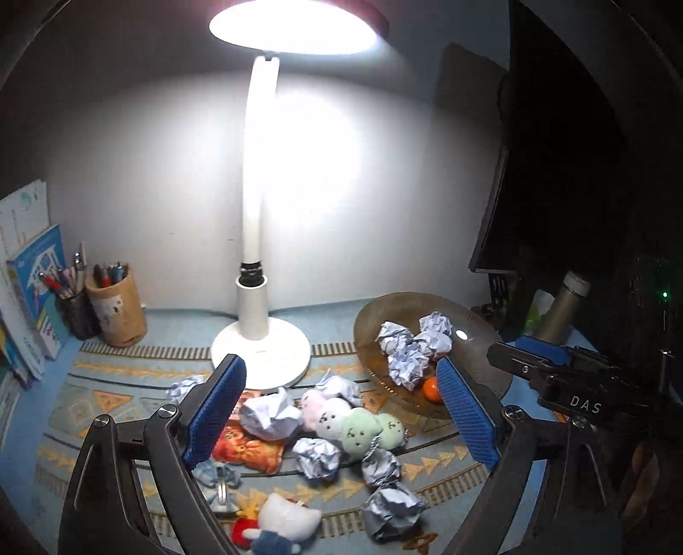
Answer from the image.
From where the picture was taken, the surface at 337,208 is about 41.7 cm away.
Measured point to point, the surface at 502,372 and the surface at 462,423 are 35.7 cm apart.
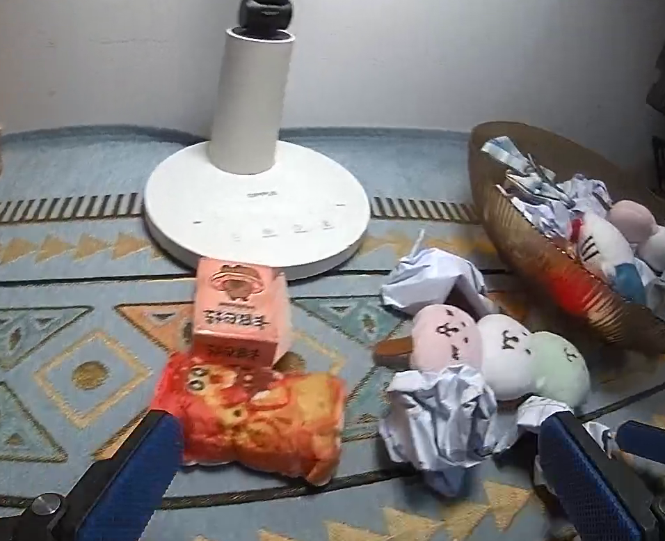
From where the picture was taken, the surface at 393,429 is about 17.6 cm away.
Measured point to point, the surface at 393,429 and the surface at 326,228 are 14.2 cm apart.
